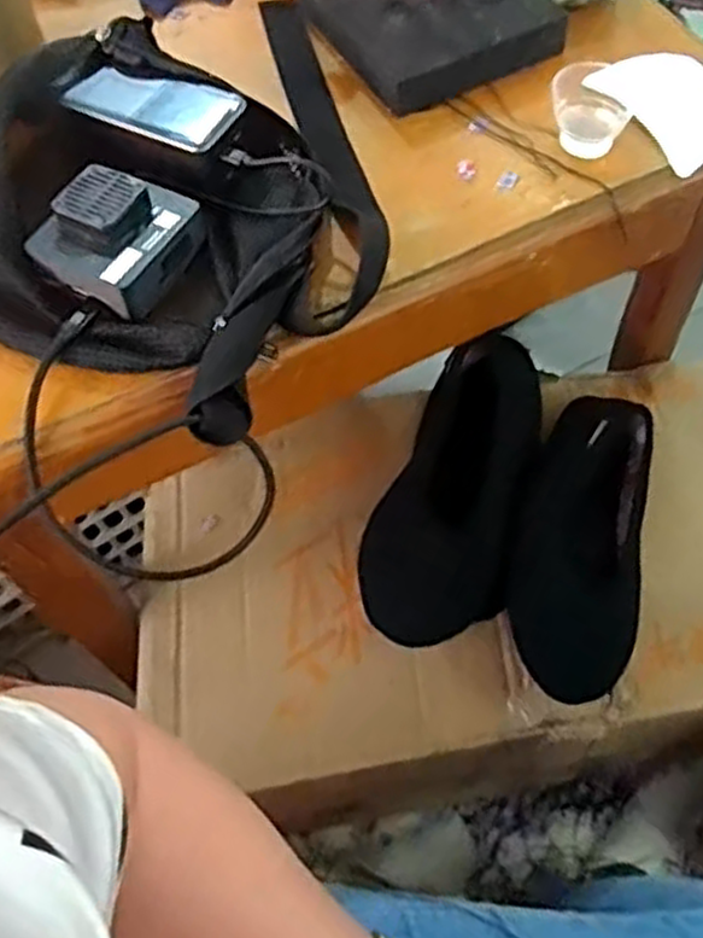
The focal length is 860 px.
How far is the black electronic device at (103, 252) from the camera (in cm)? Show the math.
Opposite edges: (56, 195), (181, 275)
Actual span ≈ 8.6 cm
Span in pixels = √((181 - 56)² + (275 - 195)²) = 148 px
Distance = focal length · actual span / span in pixels = 860 · 8.6 / 148 = 50.0 cm
